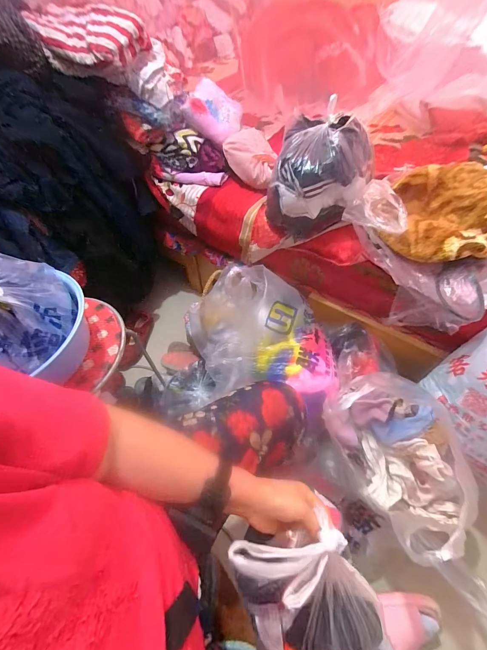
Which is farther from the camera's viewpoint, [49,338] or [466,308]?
[466,308]

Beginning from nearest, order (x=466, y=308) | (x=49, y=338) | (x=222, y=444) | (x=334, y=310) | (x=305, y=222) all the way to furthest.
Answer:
(x=222, y=444) → (x=49, y=338) → (x=466, y=308) → (x=305, y=222) → (x=334, y=310)

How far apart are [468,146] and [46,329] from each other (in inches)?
48.63

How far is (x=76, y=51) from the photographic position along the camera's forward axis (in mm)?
669

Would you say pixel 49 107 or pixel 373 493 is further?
pixel 49 107

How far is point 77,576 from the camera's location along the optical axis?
220 millimetres

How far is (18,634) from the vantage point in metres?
0.177

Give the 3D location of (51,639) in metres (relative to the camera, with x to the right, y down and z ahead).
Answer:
(-0.126, 0.205, 0.191)

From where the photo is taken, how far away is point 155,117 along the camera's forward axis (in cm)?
78.0

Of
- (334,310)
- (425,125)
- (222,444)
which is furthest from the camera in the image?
(425,125)

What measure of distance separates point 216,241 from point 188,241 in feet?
0.393

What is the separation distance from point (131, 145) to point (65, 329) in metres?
0.649

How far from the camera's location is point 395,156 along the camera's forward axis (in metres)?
0.879

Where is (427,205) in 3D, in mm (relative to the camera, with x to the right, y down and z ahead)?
(422, -276, 641)

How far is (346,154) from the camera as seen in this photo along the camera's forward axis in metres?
0.580

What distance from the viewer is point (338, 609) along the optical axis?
384 millimetres

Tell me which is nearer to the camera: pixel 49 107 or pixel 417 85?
pixel 49 107

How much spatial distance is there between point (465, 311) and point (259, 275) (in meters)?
0.427

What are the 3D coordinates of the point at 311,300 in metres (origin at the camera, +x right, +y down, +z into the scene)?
(0.206, -0.074, 0.850)

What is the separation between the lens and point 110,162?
0.808m

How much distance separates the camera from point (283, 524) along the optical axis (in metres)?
0.387

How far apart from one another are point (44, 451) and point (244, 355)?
0.450 m

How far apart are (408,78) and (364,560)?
1.559 meters
